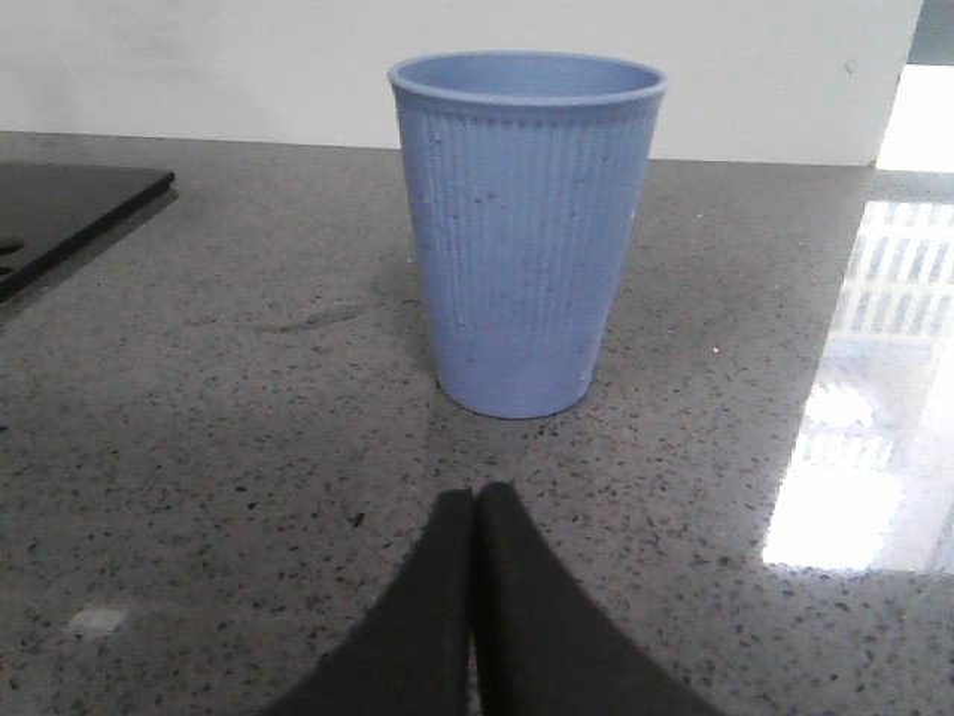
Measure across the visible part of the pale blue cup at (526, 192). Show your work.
True size ≈ 12.8 cm
Edge pixels: (526, 52), (526, 418)
Apparent size = 418 − 52 = 366 px
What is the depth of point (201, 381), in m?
0.267
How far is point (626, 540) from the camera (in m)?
0.201
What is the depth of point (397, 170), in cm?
49.7
